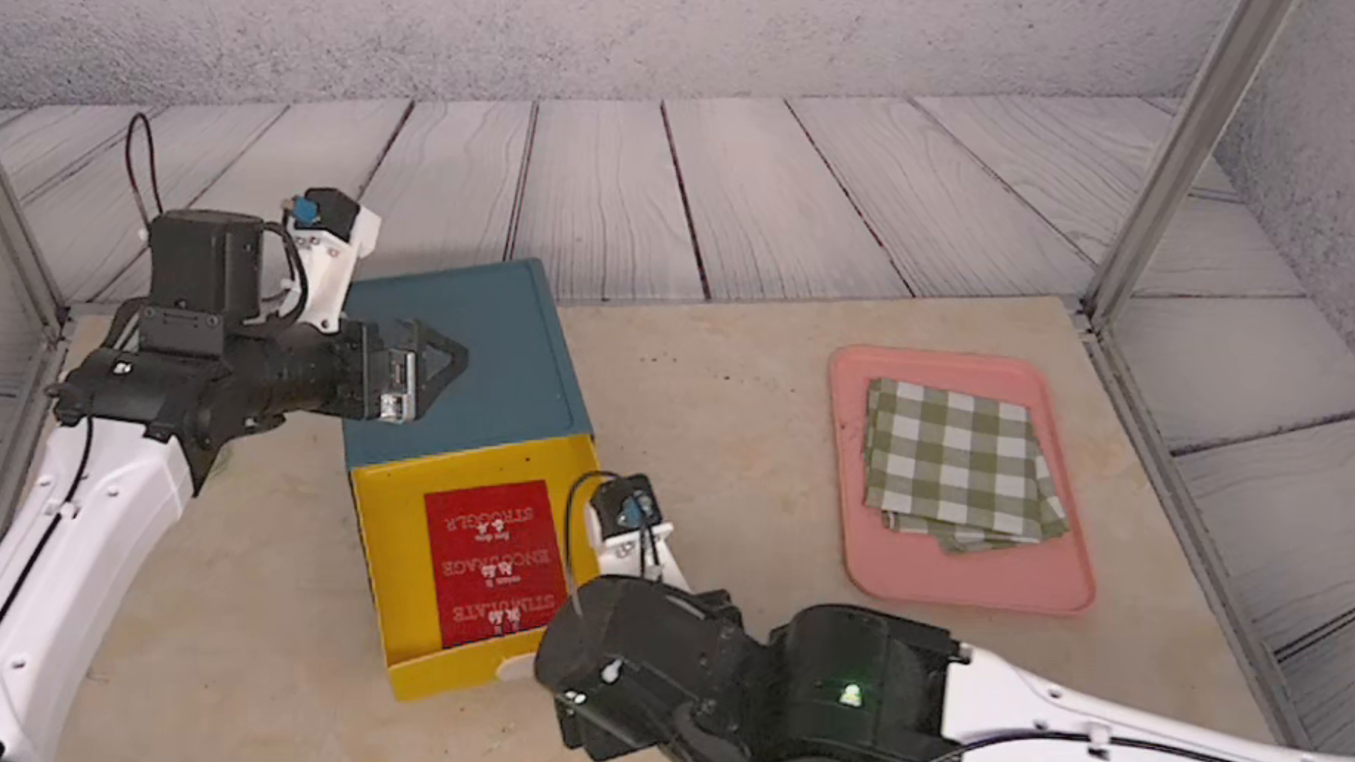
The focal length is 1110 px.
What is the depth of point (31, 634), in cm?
47.3
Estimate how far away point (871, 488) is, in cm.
106.7
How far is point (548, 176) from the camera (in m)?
1.149
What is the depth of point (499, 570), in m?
0.847
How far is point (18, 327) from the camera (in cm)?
123.7
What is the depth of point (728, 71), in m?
1.060
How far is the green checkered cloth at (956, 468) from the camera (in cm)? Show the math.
Edges: (859, 455), (1054, 482)
Real size ≈ 18.3 cm
Apparent size = √((1054 - 859)² + (482 - 455)²) = 197 px
Distance = focal length · real size / apparent size = 1110 · 18.3 / 197 = 103.1 cm
